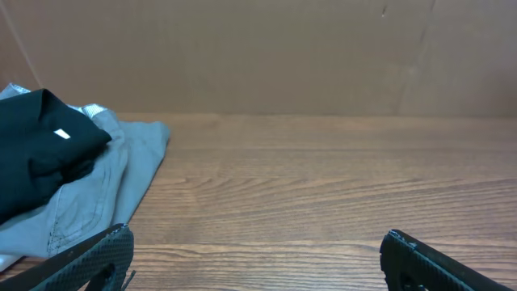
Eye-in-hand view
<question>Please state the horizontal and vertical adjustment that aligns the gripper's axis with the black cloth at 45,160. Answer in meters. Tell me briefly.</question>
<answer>Go 0.232m to the left and 0.065m down.</answer>
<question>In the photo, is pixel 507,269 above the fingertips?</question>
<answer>No.</answer>
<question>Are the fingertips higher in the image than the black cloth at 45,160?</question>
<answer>No.</answer>
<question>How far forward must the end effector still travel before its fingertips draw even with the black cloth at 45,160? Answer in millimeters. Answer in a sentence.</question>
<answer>Measured along the approach axis, the fingertips are short of the black cloth at 45,160 by 175mm.</answer>
